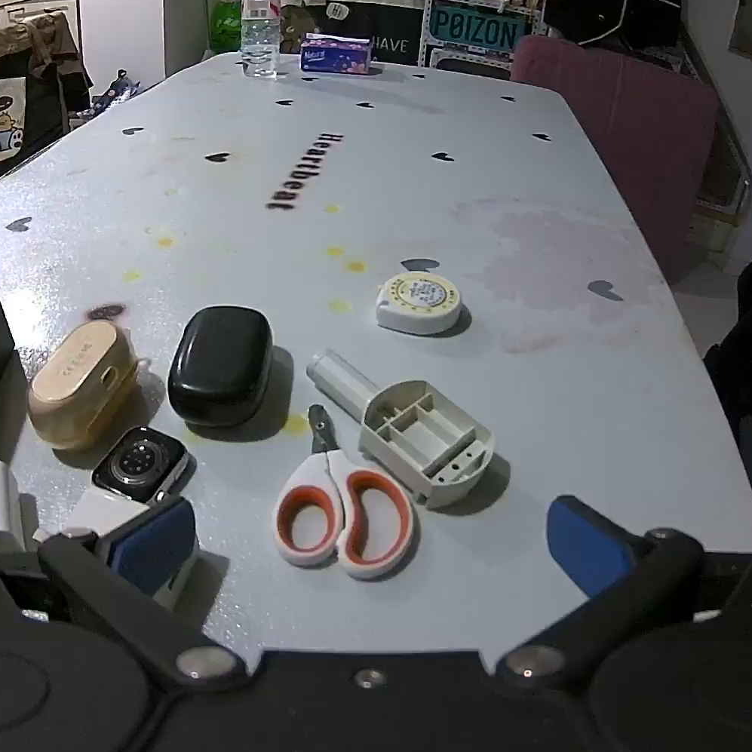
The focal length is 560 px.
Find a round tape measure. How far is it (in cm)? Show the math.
Location: (420, 303)
Opposite edges: (378, 295), (460, 311)
Size in the image = sqrt((460 - 378)**2 + (311 - 295)**2) = 84 px
Physical size ~ 5.3 cm
Depth = focal length * physical size / size in the image = 560 * 5.3 / 84 = 35.3 cm
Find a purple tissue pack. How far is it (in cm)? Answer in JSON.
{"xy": [323, 54], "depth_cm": 86.2}
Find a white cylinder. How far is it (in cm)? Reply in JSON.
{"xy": [332, 374], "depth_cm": 29.4}
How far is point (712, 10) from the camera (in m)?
1.42
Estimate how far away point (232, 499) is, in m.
0.25
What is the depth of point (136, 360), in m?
0.28
